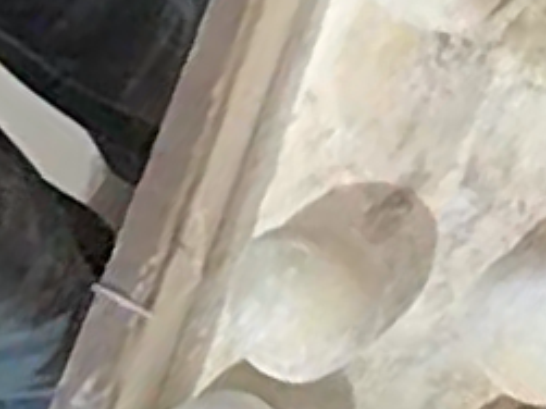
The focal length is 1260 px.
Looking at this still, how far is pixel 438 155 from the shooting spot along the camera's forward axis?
18.51 inches

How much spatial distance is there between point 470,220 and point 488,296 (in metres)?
0.05

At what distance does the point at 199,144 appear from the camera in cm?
43.7

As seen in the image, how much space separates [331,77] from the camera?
1.598 ft

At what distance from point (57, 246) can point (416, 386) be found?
413 millimetres

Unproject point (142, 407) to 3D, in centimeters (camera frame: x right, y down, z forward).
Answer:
(-4.4, 7.0, 45.0)

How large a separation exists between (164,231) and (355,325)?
71 mm

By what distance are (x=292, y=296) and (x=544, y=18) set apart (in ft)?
0.51

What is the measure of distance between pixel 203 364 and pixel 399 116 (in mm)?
117

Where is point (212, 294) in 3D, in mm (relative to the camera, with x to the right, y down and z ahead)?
(-22, 33, 469)

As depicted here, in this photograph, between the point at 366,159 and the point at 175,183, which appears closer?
the point at 175,183

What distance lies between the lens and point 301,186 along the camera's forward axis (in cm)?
47.5

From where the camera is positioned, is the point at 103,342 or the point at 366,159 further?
the point at 366,159

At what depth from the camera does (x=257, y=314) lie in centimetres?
43.0

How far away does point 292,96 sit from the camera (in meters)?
0.48

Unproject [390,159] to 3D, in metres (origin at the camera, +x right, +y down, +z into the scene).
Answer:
(0.044, -0.017, 0.476)

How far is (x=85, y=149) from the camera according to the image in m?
1.09

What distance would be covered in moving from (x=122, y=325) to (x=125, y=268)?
0.02 metres

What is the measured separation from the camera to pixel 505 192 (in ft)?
1.52

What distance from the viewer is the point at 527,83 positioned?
47.3cm
